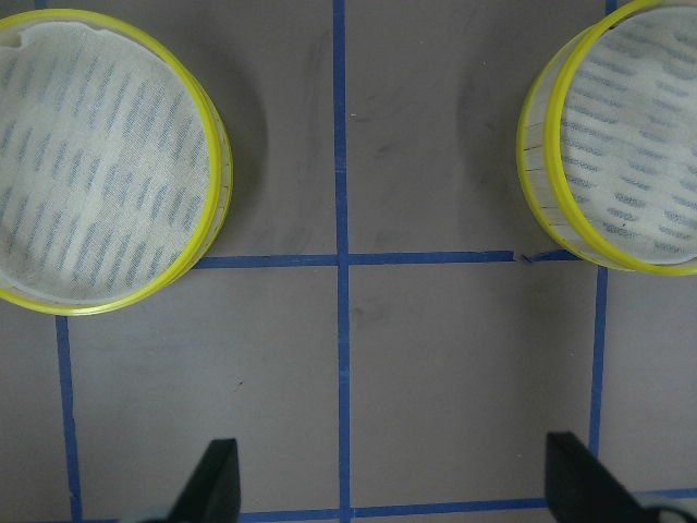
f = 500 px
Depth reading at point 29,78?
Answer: 37.7 cm.
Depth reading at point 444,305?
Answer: 45.2 cm.
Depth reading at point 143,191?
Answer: 39.5 cm.
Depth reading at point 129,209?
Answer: 39.6 cm.
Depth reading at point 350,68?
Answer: 42.3 cm.
